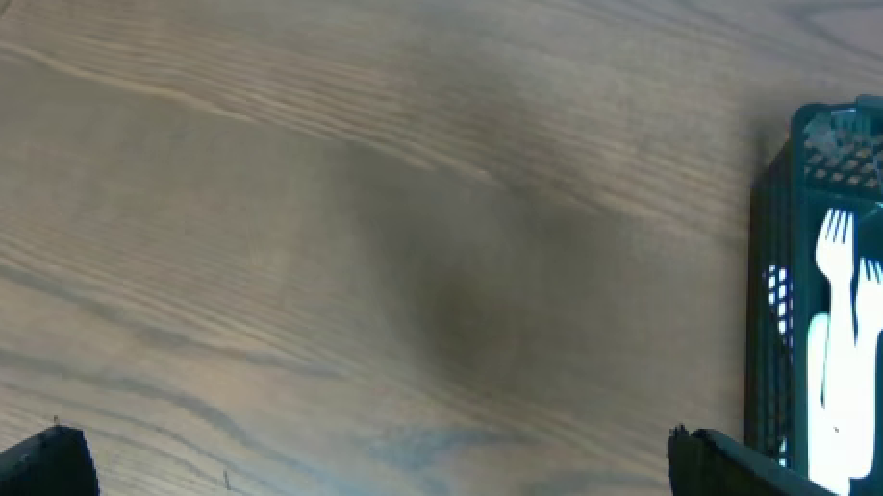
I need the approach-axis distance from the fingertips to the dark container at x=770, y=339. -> The dark container at x=770, y=339: 10.6 inches.
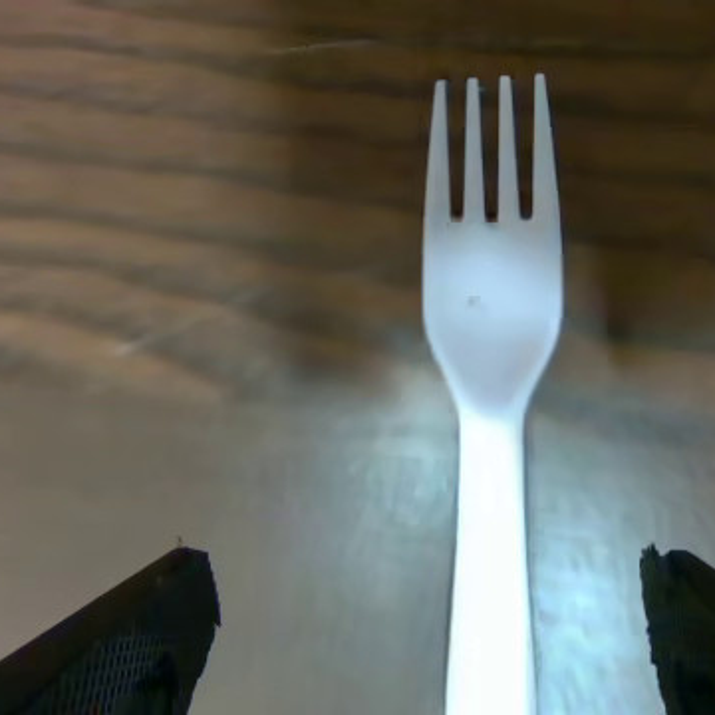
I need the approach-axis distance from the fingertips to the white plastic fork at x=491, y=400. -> The white plastic fork at x=491, y=400: 1.4 inches.
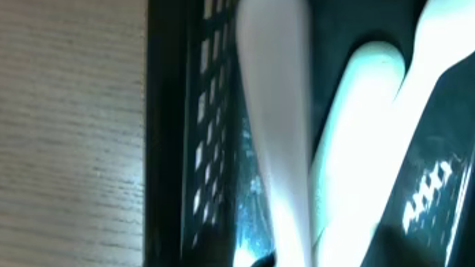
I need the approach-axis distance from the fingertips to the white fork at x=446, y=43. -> The white fork at x=446, y=43: 3.2 inches.
